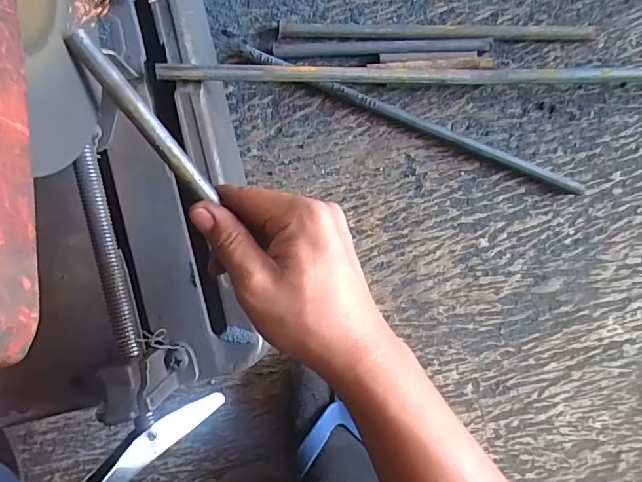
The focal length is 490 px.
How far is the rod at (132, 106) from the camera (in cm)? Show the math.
Endpoints: (71, 32), (214, 203)
True size: about 11.4 cm
Size in the image = sqrt((214 - 71)^2 + (203 - 32)^2) = 223 px
Depth = focal length * true size / size in the image = 490 * 11.4 / 223 = 25.0 cm
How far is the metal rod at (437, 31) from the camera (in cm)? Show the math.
Endpoints: (278, 31), (597, 33)
True size: about 29.1 cm
Size in the image = sqrt((597 - 278)^2 + (33 - 31)^2) = 319 px
Depth = focal length * true size / size in the image = 490 * 29.1 / 319 = 44.7 cm
